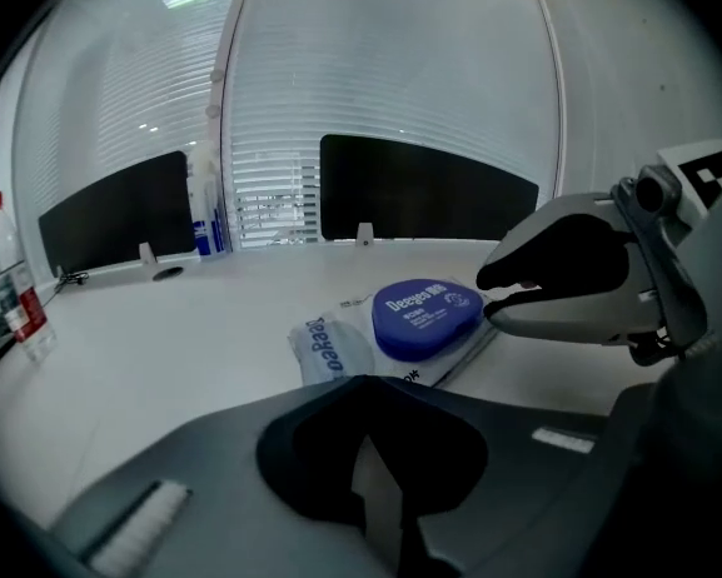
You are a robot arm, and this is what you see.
> Let me know the depth of the spot at pixel (195,233).
The camera's distance to the spot at pixel (195,233) comes out to 31.1 centimetres.
> Could you estimate how far the spot at pixel (392,194) is from the camera?
Relative to the camera, the spot at pixel (392,194) sits at a depth of 40.0 centimetres.
> Is the separation between the spot at pixel (506,342) and the camera under 9.5 centimetres?
nope
> What distance separates the spot at pixel (333,257) from the camera?
In this image, the depth of the spot at pixel (333,257) is roughly 36.8 centimetres.
> The spot at pixel (374,139) from the spot at pixel (494,227), distance?
The Euclidean distance from the spot at pixel (374,139) to the spot at pixel (494,227) measures 45.3 centimetres.
